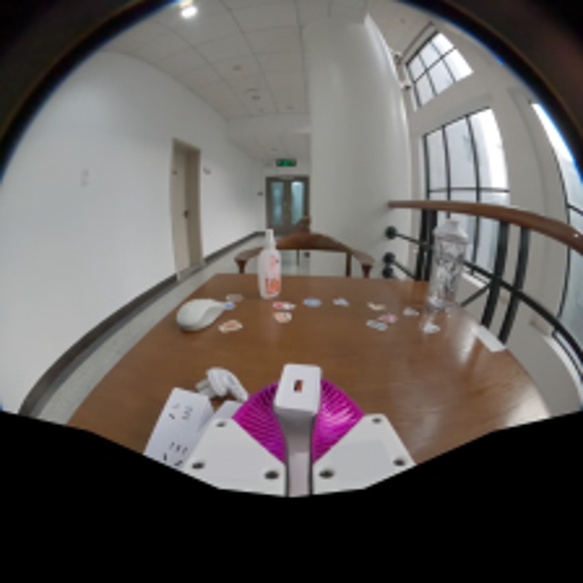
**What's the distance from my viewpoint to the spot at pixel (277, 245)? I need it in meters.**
1.210

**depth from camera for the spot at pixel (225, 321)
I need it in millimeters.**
414

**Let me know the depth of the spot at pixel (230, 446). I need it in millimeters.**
75

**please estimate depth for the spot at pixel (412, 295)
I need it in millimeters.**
539

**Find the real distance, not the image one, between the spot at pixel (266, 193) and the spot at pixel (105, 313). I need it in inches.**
258.9

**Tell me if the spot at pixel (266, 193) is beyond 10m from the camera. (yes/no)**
No.

